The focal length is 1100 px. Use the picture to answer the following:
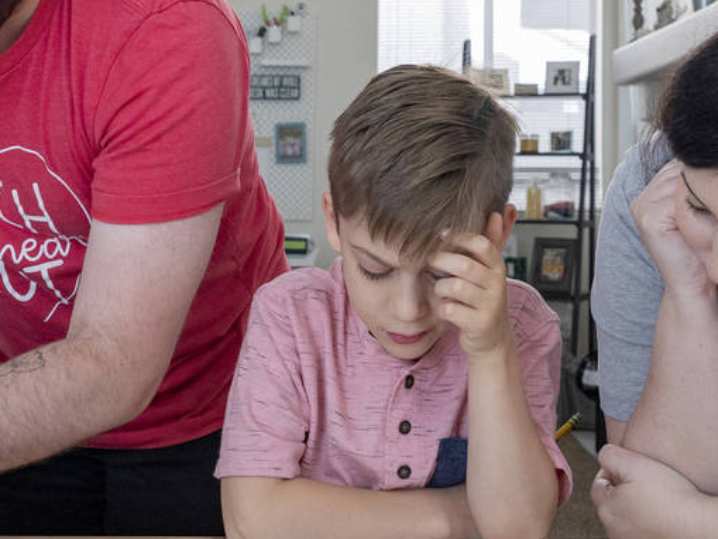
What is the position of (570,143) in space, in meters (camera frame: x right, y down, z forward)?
(1.15, -0.69, 5.97)

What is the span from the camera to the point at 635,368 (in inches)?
40.7

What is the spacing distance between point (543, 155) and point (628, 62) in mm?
756

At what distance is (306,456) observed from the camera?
109 cm

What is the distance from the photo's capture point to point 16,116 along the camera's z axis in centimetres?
110

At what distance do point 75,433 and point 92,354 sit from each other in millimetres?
77

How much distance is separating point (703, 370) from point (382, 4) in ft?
17.3

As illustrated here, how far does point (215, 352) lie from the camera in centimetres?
133

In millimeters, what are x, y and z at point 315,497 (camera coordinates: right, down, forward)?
(-38, 196, 963)

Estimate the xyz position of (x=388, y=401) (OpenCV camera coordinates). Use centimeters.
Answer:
(3, 13, 109)

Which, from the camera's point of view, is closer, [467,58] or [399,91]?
[399,91]

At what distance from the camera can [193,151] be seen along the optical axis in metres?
1.02

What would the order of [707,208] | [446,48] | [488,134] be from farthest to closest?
[446,48]
[488,134]
[707,208]

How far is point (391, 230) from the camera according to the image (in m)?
0.99

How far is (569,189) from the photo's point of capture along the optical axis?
6.02 m

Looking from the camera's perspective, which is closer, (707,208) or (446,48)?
(707,208)

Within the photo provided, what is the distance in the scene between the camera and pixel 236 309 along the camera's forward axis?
1.33 meters

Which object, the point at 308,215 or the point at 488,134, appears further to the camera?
the point at 308,215

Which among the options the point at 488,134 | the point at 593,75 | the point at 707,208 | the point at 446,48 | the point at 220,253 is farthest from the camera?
the point at 446,48

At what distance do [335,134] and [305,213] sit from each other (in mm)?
4985

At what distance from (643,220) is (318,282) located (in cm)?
34

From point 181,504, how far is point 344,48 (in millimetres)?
4856

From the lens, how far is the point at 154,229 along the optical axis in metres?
1.01
